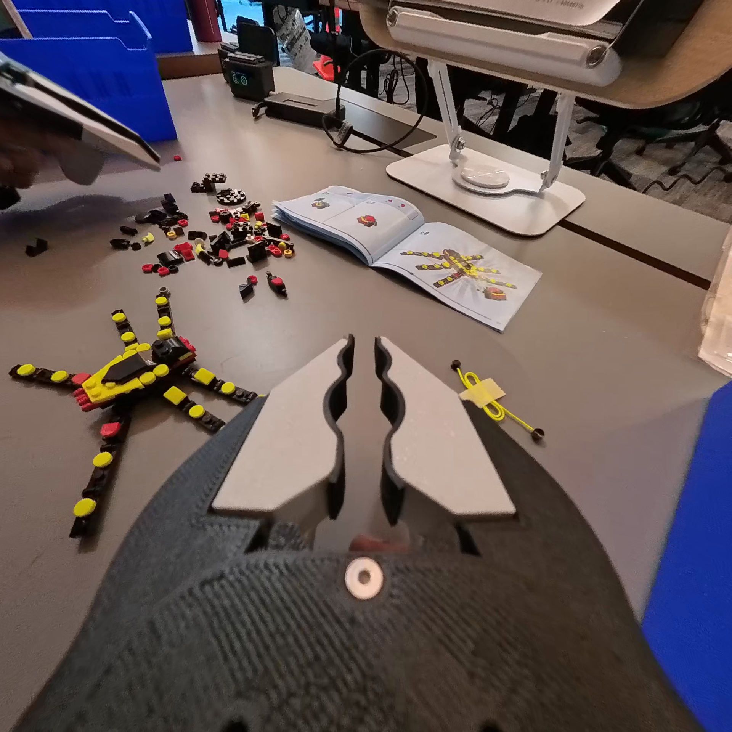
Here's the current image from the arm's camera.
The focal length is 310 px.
[request] From the camera, how far is point (281, 17)?
[reply] 246.0 centimetres
[request] How much farther from the viewer is point (544, 356) than point (236, 492)?
[reply] 16.6 centimetres
[request] Is point (69, 731) in front of point (79, 511), as seen from the camera?
[reply] yes
[request] How far does point (726, 425) lie from the point of view of this shot?
[reply] 17.7 centimetres
[request] How far off is point (293, 394) from whoever took this picture?
[reply] 9.6 centimetres
[request] how far is point (79, 511) from point (69, 731) in real life
[reply] 15.1 centimetres
